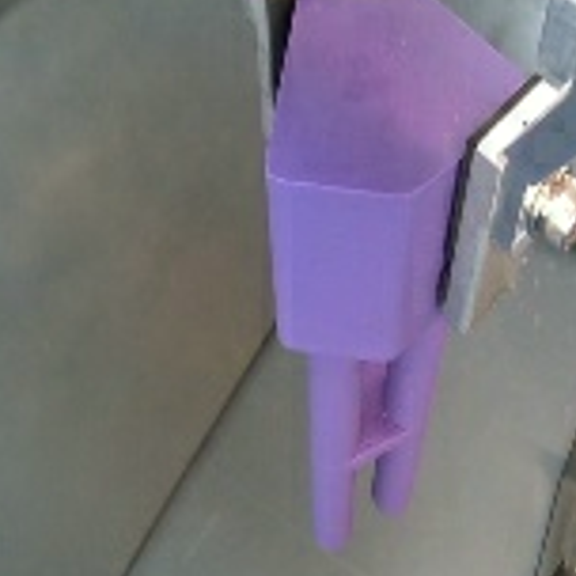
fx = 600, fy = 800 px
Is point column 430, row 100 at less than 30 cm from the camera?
Yes
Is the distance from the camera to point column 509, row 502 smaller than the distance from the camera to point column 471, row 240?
No
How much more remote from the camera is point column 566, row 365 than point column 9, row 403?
8.2 cm
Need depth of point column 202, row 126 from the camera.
39.6 cm
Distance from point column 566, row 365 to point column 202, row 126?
27.5 cm
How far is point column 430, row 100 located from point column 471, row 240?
2.7 cm
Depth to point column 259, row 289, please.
41.3 cm
